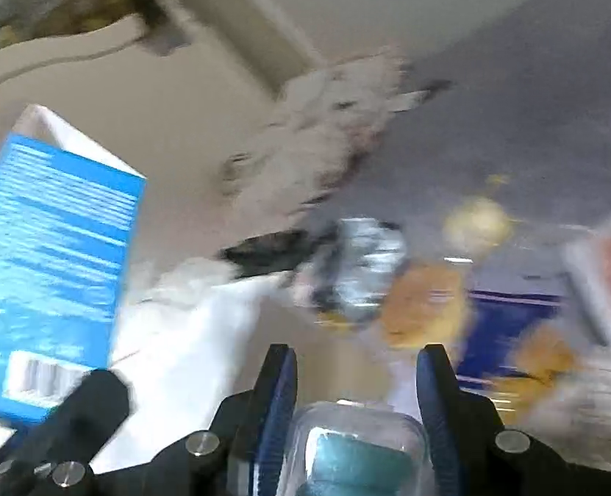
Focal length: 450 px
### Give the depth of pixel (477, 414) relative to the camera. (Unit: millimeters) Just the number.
85

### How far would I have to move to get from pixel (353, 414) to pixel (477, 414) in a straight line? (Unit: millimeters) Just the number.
30

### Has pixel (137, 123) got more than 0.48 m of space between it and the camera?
Yes.

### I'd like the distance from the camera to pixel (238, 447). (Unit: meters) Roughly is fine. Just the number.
0.08

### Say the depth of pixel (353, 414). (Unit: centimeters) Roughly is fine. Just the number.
10

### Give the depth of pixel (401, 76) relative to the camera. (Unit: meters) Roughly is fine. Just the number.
1.17

